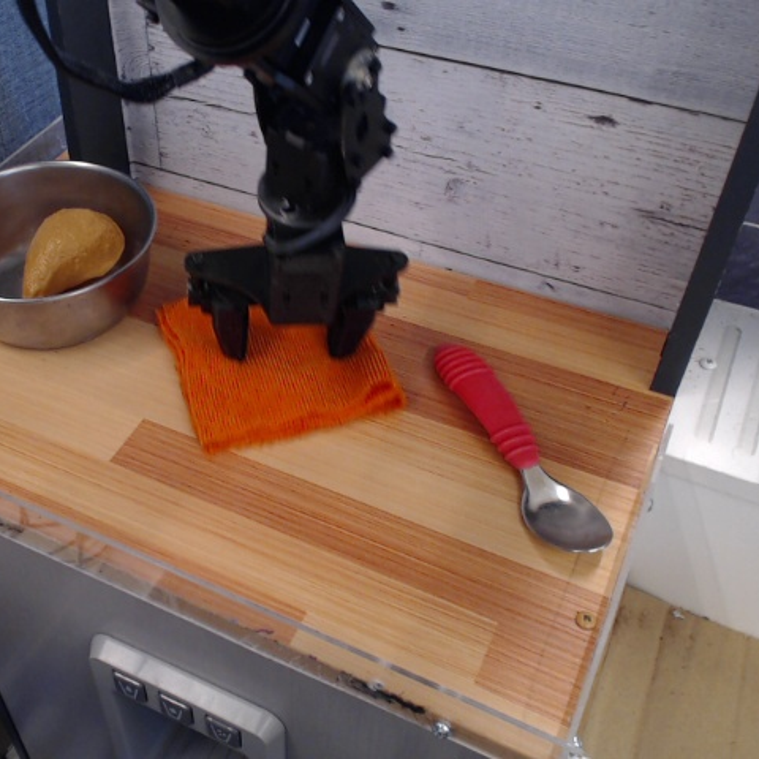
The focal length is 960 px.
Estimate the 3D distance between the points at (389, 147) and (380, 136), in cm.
1.4
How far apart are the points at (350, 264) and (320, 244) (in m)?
0.055
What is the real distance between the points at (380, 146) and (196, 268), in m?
0.102
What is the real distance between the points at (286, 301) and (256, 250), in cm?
4.7
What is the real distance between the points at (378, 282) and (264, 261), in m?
0.053
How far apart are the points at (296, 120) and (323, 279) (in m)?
0.064
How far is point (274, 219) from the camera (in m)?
0.397
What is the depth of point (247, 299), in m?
0.453
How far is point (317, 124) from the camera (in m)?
0.379
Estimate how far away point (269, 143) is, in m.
0.385
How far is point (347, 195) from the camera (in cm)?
40.4
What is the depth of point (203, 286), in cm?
44.9
